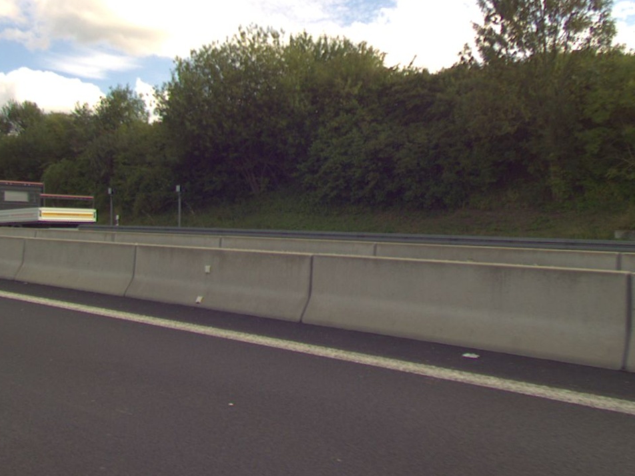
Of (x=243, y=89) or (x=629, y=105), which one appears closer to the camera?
(x=629, y=105)

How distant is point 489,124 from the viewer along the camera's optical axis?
26063 mm

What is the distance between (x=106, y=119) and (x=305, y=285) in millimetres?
44881

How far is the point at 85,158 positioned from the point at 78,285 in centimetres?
3848

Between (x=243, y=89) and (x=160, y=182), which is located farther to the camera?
(x=160, y=182)

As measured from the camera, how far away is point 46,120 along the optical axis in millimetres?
54495

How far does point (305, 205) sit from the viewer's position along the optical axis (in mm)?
34633

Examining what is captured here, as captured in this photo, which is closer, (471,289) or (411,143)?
(471,289)

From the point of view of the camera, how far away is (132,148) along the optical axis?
44662 millimetres

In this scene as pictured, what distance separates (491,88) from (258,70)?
13767mm

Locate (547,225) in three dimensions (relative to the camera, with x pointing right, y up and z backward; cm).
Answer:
(894, 54, -2655)

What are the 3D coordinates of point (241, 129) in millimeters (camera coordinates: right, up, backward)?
(-3962, 5501, -34069)

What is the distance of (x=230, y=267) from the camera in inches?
349

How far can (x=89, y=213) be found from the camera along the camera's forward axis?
19010 millimetres

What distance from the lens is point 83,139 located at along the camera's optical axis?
4982cm

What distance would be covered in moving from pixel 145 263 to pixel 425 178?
70.1ft

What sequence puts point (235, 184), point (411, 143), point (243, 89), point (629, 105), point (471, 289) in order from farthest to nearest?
point (235, 184) → point (243, 89) → point (411, 143) → point (629, 105) → point (471, 289)

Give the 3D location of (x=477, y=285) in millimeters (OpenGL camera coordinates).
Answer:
(1557, -442, -6655)

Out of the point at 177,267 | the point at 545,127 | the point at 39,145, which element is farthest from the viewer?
the point at 39,145

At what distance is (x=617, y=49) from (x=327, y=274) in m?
22.3

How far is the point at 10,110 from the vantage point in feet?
172

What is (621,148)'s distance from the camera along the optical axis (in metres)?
28.6

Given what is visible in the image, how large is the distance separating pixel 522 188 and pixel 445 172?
3.49 metres
